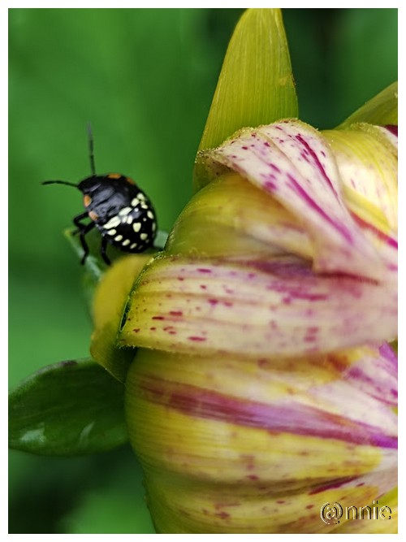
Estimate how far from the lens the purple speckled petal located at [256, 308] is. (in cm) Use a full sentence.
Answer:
The picture puts the purple speckled petal located at [256, 308] at a depth of 7.3 cm.
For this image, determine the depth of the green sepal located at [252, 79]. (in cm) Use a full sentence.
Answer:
From the lens, the green sepal located at [252, 79] is about 8.1 cm away.
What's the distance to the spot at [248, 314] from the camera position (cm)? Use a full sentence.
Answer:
In this image, the depth of the spot at [248, 314] is roughly 7.3 cm.
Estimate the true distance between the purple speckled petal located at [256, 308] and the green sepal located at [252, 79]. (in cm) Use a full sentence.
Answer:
Going straight from the purple speckled petal located at [256, 308] to the green sepal located at [252, 79] covers 1.7 cm.
